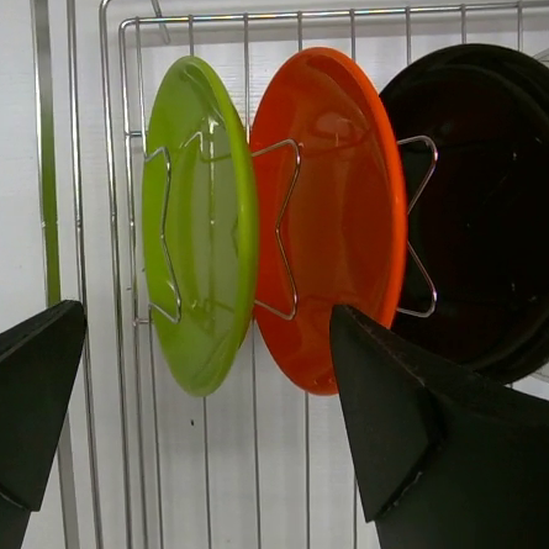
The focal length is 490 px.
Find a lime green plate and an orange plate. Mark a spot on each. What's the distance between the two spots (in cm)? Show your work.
Lime green plate: at (199, 225), depth ≈ 19.4 cm
Orange plate: at (330, 218), depth ≈ 19.6 cm
Offset across the image ≈ 5.3 cm
Depth offset = 19.6 - 19.4 = 0.2 cm
Total distance = sqrt(offset across the image^2 + depth offset^2) = sqrt(5.3^2 + 0.2^2) = 5.3 cm
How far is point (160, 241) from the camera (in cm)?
24.3
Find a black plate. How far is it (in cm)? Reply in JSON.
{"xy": [502, 206], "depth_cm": 18.9}
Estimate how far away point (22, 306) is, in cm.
31.2
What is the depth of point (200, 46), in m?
0.29
